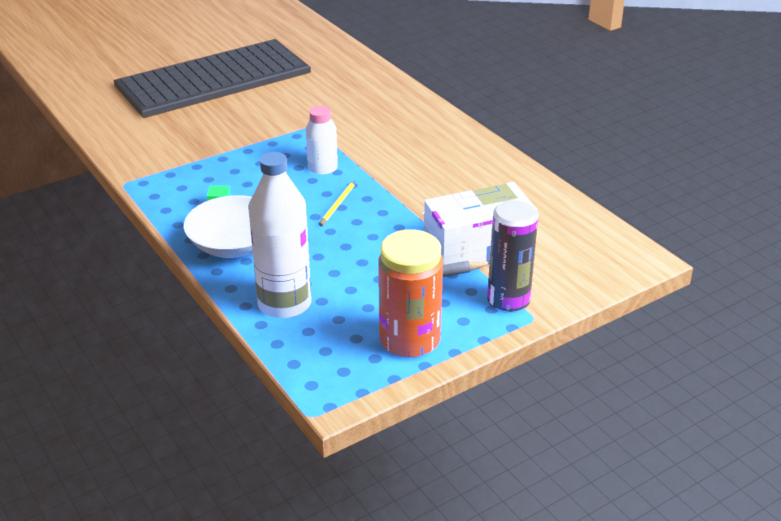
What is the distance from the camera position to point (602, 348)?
7.249 ft

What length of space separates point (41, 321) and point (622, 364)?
122.9cm

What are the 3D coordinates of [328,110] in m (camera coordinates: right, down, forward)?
(-0.088, -0.213, 1.517)

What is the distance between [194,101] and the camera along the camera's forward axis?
5.644 ft

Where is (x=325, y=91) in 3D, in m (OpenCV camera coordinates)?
(-0.108, -0.279, 1.760)

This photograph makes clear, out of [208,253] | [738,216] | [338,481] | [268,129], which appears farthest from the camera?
[738,216]

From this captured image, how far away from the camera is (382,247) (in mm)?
1173

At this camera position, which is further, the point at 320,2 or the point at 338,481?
the point at 320,2

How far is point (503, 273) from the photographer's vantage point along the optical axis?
1.259 m

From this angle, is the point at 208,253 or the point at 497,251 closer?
the point at 497,251

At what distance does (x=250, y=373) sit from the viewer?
2151 millimetres

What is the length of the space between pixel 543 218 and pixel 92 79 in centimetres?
82.7

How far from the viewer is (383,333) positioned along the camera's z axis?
1.225 m

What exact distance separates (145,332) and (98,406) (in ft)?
0.745

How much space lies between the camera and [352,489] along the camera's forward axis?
1905mm

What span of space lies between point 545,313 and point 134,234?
1488mm

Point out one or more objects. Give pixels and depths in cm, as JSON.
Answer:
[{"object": "can", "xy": [512, 256], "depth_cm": 124.1}, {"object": "bottle", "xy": [320, 141], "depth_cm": 152.0}]

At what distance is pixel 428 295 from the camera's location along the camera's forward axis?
117.7 cm
